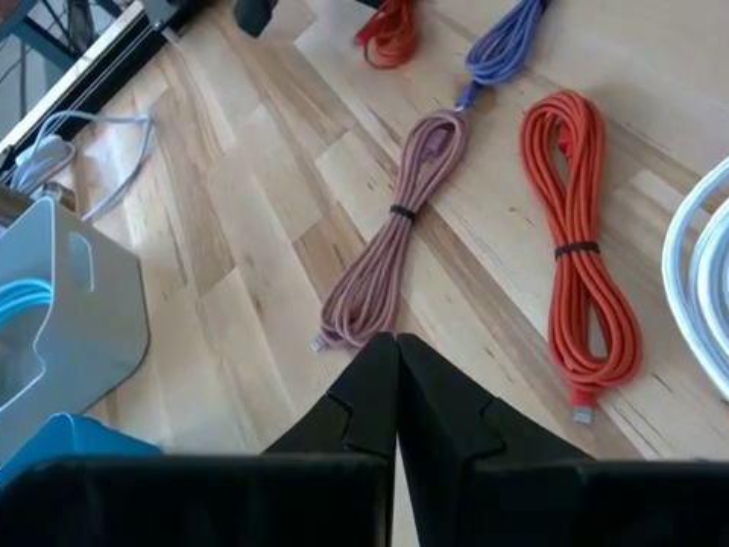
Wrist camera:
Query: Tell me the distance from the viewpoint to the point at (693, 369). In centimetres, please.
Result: 19.5
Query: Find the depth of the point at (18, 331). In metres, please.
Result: 0.438
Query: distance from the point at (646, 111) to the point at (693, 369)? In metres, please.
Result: 0.132
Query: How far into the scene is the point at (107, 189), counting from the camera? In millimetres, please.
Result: 507
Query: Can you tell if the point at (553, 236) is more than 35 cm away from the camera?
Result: no
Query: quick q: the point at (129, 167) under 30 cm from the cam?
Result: no
